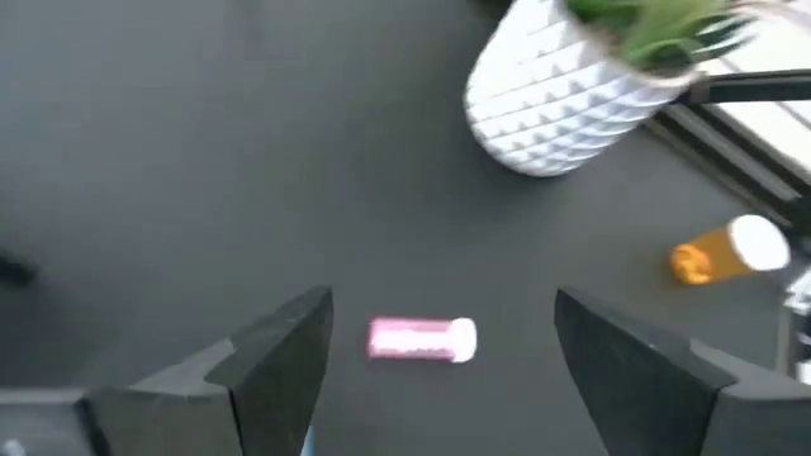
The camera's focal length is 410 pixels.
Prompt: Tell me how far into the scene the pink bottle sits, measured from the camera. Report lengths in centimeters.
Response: 25.9cm

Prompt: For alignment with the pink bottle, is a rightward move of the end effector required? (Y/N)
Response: N

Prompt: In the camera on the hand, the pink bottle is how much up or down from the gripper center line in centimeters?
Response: down by 9.6cm

